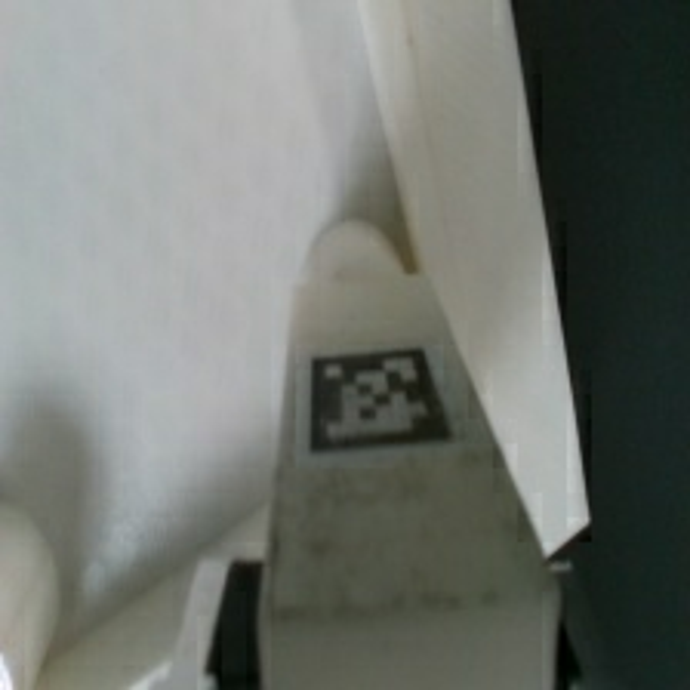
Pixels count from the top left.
The estimated distance from the surface at <614, 642> to the surface at <663, 423> is 5cm.
The real-world distance between the surface at <592, 149> and the surface at <155, 149> is approximately 12cm.
The estimated depth of the surface at <592, 149> from the camera is 13cm.
From the look of it, the surface at <377, 130> is 13cm from the camera.
The distance from the camera to the surface at <155, 149> is 12cm.
Weighing the surface at <663, 423> against the surface at <438, 238> for camera distance, the nearer is the surface at <438, 238>.
The picture puts the surface at <614, 642> at a depth of 17cm.
